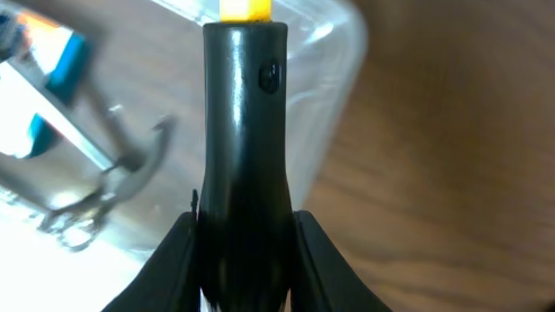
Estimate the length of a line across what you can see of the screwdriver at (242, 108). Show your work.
True size: about 1.7 cm
Endpoints: (206, 108), (285, 108)
Size in pixels = 285 - 206 = 79 px
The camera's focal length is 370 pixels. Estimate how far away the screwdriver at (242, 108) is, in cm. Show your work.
Depth = focal length * true size / size in pixels = 370 * 1.7 / 79 = 8.0 cm
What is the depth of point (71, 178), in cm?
23.0
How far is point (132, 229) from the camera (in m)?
0.233
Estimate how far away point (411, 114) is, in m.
0.249
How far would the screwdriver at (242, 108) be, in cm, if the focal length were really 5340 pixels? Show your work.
Depth = focal length * true size / size in pixels = 5340 * 1.7 / 79 = 114.9 cm
